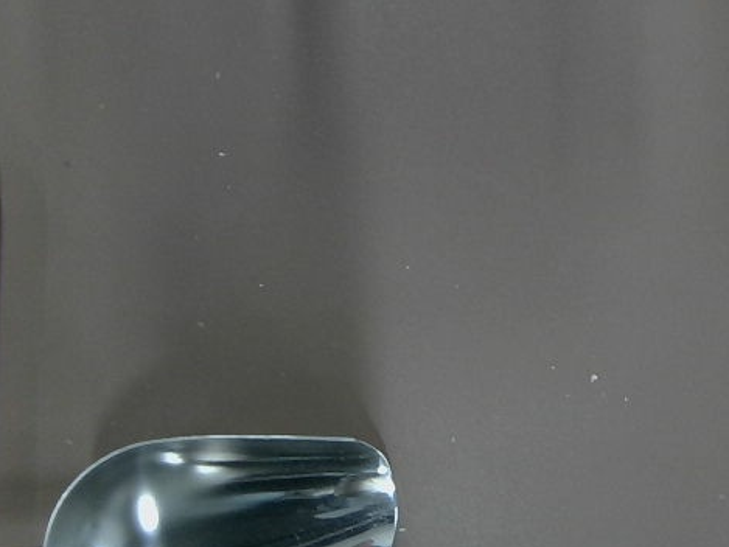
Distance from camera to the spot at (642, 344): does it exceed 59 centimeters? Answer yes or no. No
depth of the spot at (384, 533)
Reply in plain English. 33.3 centimeters or so.
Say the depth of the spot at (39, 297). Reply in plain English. 35.3 centimeters.
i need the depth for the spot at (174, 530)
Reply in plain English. It's roughly 32.4 centimeters from the lens.
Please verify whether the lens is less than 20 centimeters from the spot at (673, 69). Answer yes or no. No
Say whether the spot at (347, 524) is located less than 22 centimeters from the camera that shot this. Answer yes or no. No
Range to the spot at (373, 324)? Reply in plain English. Approximately 33.6 centimeters.
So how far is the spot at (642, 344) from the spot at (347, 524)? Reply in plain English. Around 15.8 centimeters.
